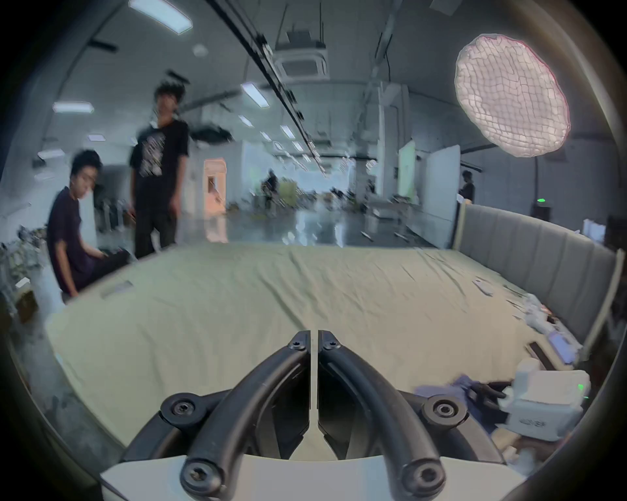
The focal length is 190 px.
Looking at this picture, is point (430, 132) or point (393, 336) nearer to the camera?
point (393, 336)

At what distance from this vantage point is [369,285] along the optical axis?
0.650 meters

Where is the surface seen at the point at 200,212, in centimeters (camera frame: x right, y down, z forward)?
(-470.5, -162.0, 668.5)

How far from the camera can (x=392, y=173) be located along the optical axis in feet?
17.342

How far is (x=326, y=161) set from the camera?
6853mm

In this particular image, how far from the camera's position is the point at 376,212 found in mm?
5954

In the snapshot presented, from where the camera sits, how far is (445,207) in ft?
8.301

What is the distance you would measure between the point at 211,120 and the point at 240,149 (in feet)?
5.944

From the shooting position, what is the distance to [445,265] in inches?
32.83

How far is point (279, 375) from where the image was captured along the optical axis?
0.064 meters

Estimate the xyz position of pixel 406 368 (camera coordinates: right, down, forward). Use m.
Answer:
(0.191, 0.242, 0.302)

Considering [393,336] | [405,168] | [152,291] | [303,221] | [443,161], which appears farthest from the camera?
[303,221]

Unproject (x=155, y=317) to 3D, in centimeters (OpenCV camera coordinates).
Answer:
(-45.1, 19.0, 38.4)

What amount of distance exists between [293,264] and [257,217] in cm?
513.7

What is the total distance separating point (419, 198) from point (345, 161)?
161.17 inches

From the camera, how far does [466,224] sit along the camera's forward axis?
0.995 meters

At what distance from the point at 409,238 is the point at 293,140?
19.373ft

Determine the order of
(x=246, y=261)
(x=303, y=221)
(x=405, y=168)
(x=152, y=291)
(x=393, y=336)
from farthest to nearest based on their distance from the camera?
(x=303, y=221) > (x=405, y=168) > (x=246, y=261) > (x=152, y=291) > (x=393, y=336)

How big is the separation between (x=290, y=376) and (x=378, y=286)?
0.628 meters

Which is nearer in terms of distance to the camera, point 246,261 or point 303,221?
point 246,261

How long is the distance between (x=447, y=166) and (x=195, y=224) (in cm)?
613.4

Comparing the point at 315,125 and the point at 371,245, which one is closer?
the point at 371,245

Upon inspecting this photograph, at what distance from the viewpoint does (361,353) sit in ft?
1.163
